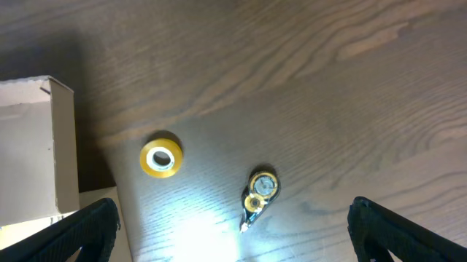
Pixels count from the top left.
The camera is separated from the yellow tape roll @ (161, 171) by 32.7cm.
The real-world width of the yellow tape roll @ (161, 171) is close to 5.6cm.
